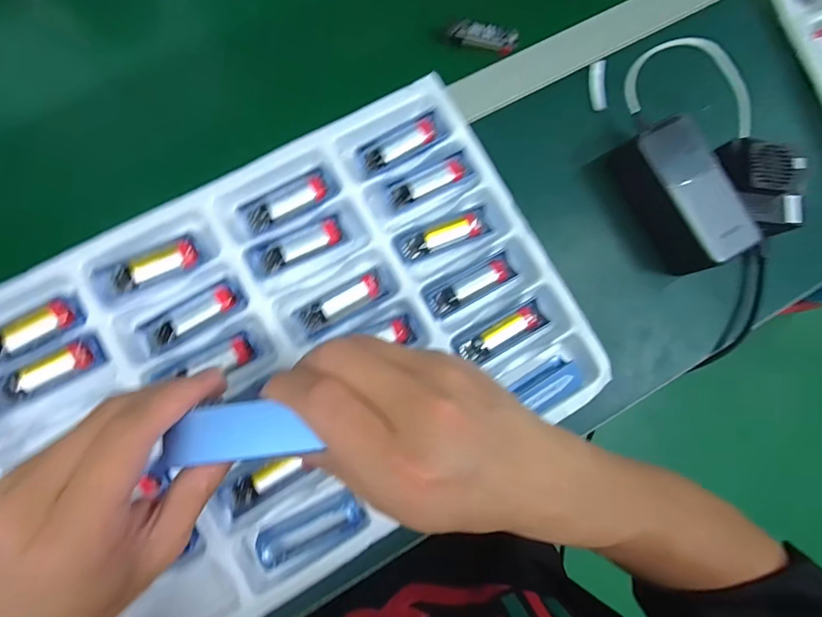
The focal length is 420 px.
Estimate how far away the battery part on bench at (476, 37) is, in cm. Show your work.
Opposite edges: (443, 29), (517, 46)
True size ≈ 7.2 cm
Size in pixels = √((517 − 443)² + (46 − 29)²) = 76 px
Distance from the camera = focal length × true size ÷ size in pixels = 420 × 7.2 ÷ 76 = 39.8 cm
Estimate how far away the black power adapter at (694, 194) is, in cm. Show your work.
Opposite edges: (642, 130), (721, 264)
True size ≈ 13.8 cm
Size in pixels = √((721 − 642)² + (264 − 130)²) = 156 px
Distance from the camera = focal length × true size ÷ size in pixels = 420 × 13.8 ÷ 156 = 37.2 cm
